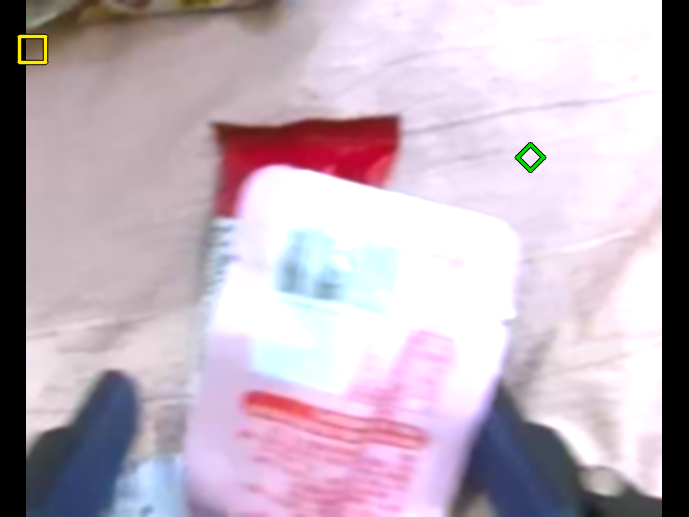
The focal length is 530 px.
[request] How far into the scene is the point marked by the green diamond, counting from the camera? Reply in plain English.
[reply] Its depth is about 11.2 cm.
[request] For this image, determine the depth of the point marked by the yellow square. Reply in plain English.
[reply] It's roughly 12.6 cm from the lens.
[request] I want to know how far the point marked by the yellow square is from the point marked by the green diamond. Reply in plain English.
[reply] Roughly 13.8 cm in a straight line.
